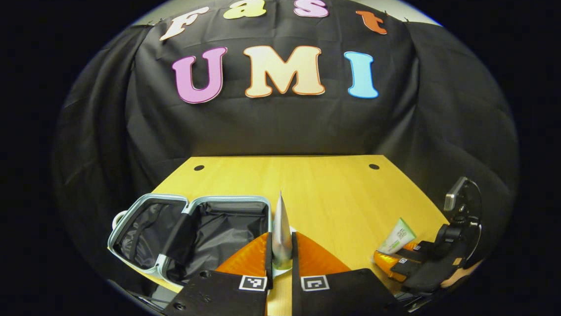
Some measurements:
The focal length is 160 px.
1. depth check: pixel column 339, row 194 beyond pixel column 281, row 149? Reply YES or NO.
NO
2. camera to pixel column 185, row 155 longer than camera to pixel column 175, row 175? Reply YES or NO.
YES
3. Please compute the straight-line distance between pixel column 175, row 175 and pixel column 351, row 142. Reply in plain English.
Going straight from pixel column 175, row 175 to pixel column 351, row 142 covers 35.0 inches.
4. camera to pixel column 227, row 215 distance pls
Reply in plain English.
The distance from the camera to pixel column 227, row 215 is 15.4 inches.
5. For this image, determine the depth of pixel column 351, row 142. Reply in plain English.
In this image, the depth of pixel column 351, row 142 is roughly 29.1 inches.
